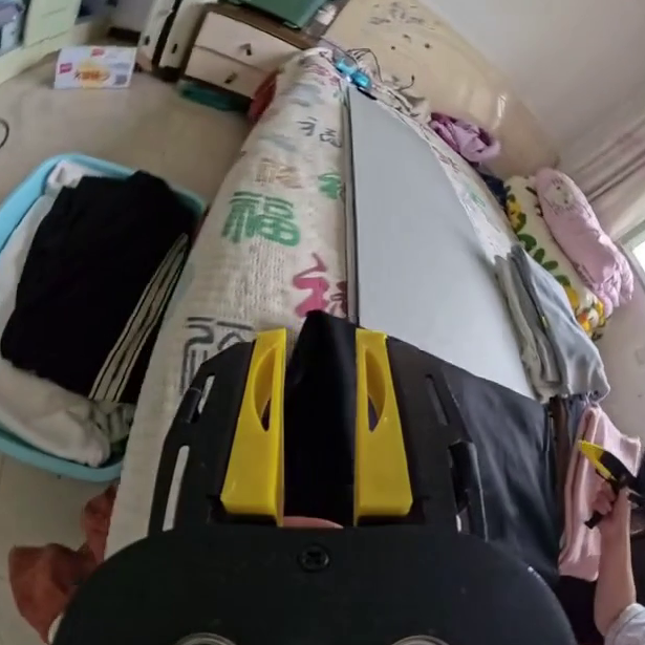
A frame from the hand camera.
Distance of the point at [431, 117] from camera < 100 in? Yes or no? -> Yes
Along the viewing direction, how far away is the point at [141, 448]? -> Roughly 7.7 in from the viewpoint.
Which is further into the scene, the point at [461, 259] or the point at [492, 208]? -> Probably the point at [492, 208].
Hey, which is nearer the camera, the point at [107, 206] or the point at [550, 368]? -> That would be the point at [107, 206].
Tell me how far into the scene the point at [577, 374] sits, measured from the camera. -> Looks like 22.5 in.
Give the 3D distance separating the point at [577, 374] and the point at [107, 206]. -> Around 43.3 in.
